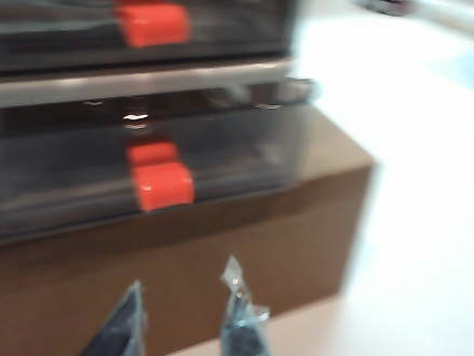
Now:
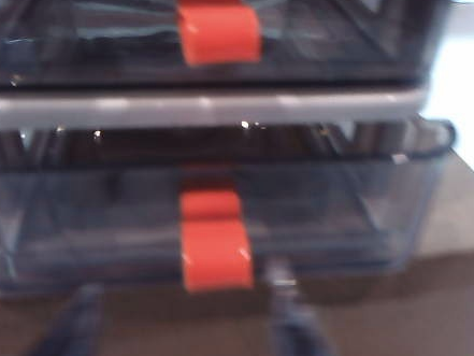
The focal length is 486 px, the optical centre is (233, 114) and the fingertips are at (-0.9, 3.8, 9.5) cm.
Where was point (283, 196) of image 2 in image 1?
[204, 145]
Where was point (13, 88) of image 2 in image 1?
out of view
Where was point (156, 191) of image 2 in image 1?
[109, 150]
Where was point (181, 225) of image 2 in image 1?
[131, 170]
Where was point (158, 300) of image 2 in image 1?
[110, 237]
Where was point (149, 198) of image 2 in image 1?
[103, 156]
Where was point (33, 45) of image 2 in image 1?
[4, 38]
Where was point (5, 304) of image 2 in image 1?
out of view
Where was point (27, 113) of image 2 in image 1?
[2, 94]
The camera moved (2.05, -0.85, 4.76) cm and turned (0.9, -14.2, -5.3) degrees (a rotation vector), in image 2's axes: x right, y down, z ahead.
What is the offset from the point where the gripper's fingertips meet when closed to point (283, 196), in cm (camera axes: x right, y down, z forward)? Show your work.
In image 1: (204, 145)
Lens distortion: small
Corrected for the turn = (204, 145) rotated by (-0.9, 14.2, 5.3) degrees = (322, 156)
Shift in y = 156 - 196 = -40 px
Pixels from centre = 156 - 114 = 42 px
Depth = (focal length · move down - pixels from centre · move ahead) / shift = (486 · (-0.85) - 42 · 4.76) / (-40) = (-413.1 - 199.92) / (-40) = -613.02 / (-40) = 15.3 cm
Right of the camera = (x - centre x) · depth / focal length = (283 - 233) · 15.3 / 486 = 1.6 cm
Down from the camera = (y - centre y) · depth / focal length = (196 - 114) · 15.3 / 486 = 2.6 cm
From the fingertips = (right, down, depth) - fingertips = (1.6, 2.6, 15.3) - (-0.9, 3.8, 9.5) = (2.5, -1.2, 5.8) cm
Between the fingers? no
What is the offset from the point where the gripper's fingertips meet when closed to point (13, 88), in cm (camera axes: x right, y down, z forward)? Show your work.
In image 1: out of view, so can't triangulate
Depth by eye ≈ 12.9 cm
Right of the camera = (x - centre x) · depth / focal length = (13 - 233) · 12.9 / 486 = -5.8 cm
Down from the camera = (y - centre y) · depth / focal length = (88 - 114) · 12.9 / 486 = -0.7 cm
From the fingertips = (right, down, depth) - fingertips = (-5.8, -0.7, 12.9) - (-0.9, 3.8, 9.5) = (-4.9, -4.5, 3.4) cm
Between the fingers? no
